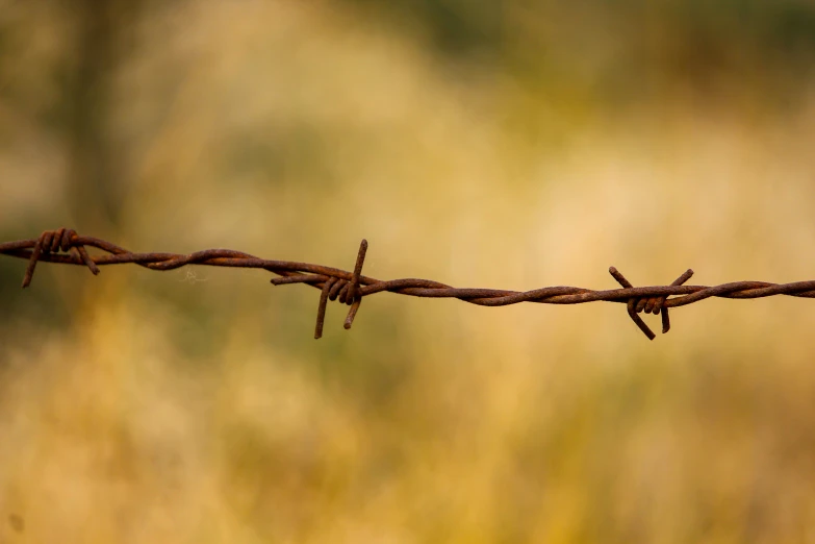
straight-line distance the barbed wire knot at 340,293 to pixel 58,248 = 3.6 inches
the barbed wire knot at 340,293 z distance from camera = 11.4 inches
camera depth of pixel 58,248 = 11.9 inches
